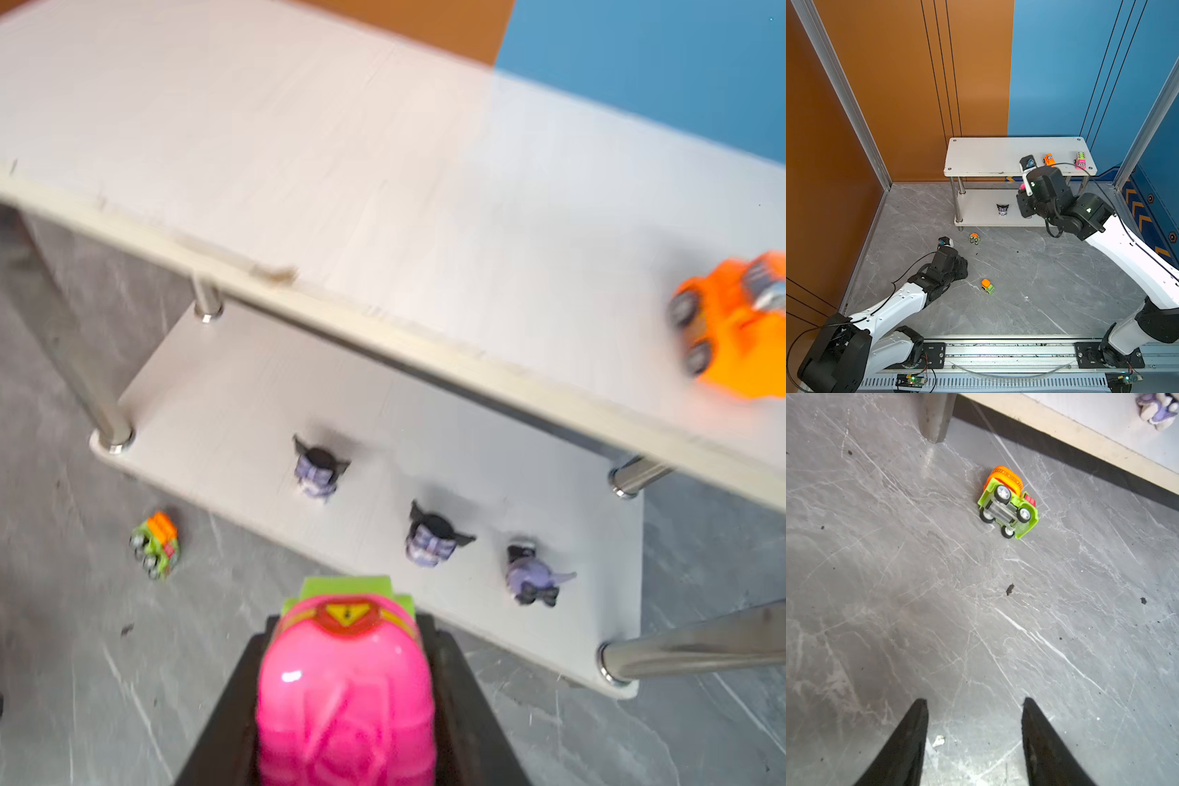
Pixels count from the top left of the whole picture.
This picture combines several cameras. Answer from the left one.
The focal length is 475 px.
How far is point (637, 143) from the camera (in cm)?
25.2
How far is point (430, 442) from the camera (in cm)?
46.7
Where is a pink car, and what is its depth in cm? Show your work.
Position in the image: (343, 725)
Edge pixels: (257, 699), (434, 699)
Size in the image = 434 - 257 = 177 px
Physical size: about 2.6 cm
Distance from the camera = focal length * physical size / size in the image = 475 * 2.6 / 177 = 7.0 cm
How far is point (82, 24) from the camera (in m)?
0.24
